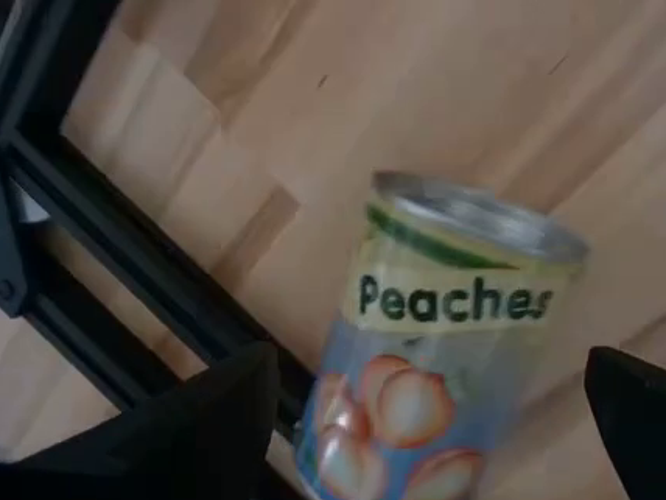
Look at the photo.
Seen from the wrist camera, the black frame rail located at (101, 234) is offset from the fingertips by 124 millimetres left.
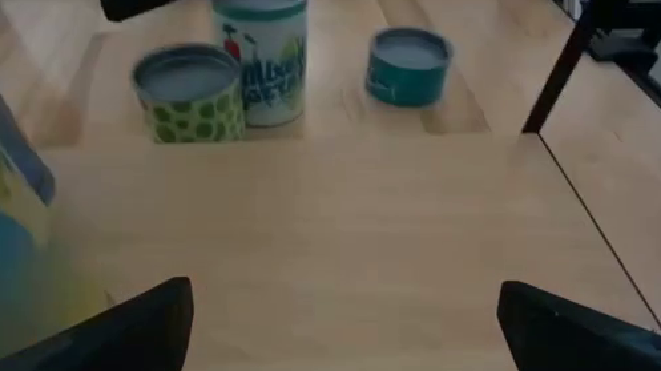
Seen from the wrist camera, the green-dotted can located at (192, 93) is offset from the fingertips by 86 millimetres left.
